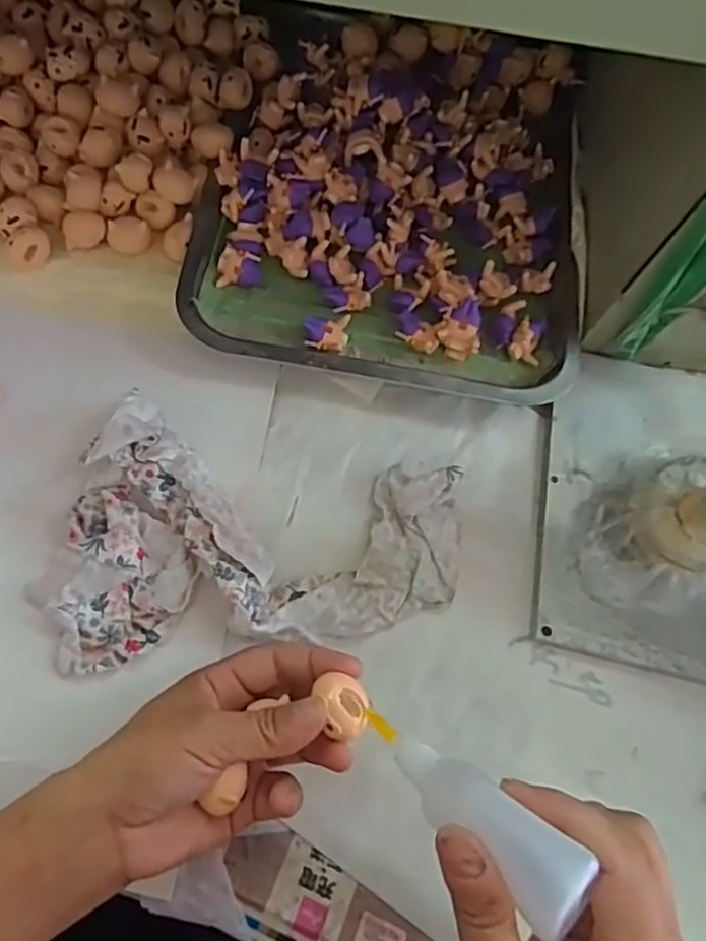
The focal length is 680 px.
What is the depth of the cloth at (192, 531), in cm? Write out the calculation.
Edge pixels: (36, 585), (456, 585)
True span ≈ 23.7 cm
Span in the image = 456 - 36 = 420 px
Depth = focal length × true span / span in the image = 680 × 23.7 / 420 = 38.4 cm
